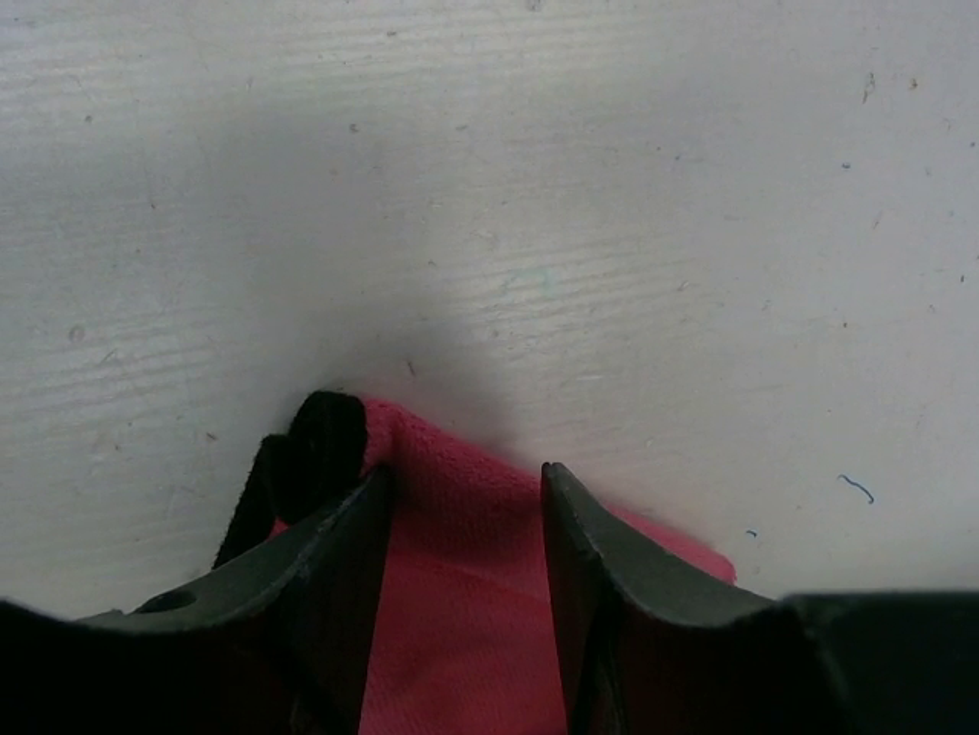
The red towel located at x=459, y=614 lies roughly 58mm from the fingertips.
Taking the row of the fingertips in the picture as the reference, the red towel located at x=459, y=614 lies below it.
